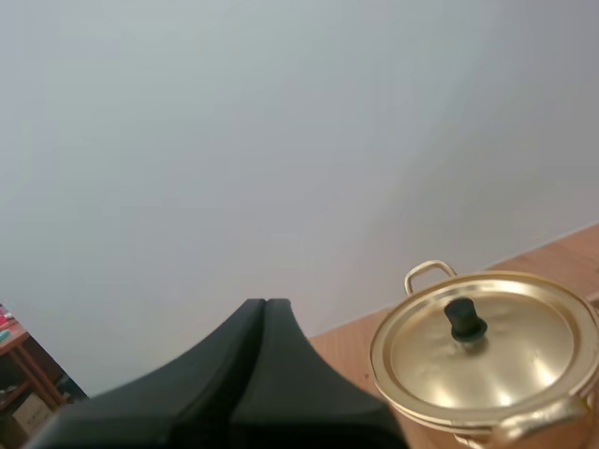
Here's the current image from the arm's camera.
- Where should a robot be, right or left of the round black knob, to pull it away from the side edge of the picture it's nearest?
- left
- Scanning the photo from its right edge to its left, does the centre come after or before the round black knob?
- after
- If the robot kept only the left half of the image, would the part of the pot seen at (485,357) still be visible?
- no
